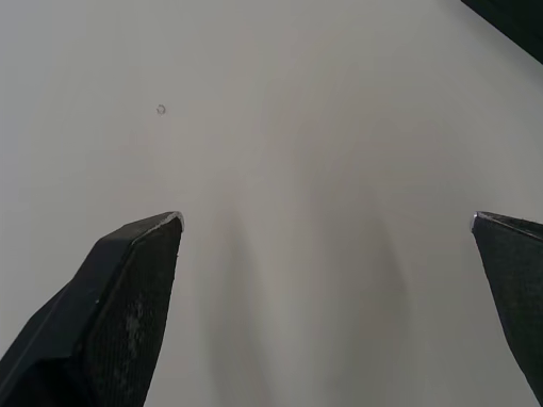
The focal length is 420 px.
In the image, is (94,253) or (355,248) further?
(355,248)

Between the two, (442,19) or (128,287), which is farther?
(442,19)

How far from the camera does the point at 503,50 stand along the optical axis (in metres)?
0.147

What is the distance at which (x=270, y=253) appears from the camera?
0.137m

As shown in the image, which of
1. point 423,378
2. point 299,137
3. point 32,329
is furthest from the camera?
point 299,137

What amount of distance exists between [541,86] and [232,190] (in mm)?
115

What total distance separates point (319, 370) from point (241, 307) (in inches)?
1.20

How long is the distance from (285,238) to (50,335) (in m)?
0.086

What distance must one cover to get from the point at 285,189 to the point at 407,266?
0.046 metres

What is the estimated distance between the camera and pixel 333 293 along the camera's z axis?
13.2 centimetres

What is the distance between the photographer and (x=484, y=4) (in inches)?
5.61

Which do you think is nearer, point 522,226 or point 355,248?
point 522,226

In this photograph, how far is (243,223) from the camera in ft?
0.463

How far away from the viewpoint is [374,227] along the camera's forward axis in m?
0.134

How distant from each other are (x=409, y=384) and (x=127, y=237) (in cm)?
8.9

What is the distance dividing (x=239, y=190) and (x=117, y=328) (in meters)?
0.083

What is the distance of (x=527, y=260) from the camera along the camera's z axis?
76 millimetres

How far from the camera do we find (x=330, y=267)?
5.26 inches

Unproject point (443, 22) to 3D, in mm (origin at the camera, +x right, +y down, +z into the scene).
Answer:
(65, -68, 152)

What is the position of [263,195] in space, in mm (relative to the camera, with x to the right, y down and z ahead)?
(-3, -3, 143)

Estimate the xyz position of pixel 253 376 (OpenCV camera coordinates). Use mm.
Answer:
(-5, 52, 128)

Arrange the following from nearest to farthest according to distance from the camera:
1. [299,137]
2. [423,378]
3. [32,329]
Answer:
[32,329] < [423,378] < [299,137]

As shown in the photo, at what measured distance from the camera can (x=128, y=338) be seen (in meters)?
0.069
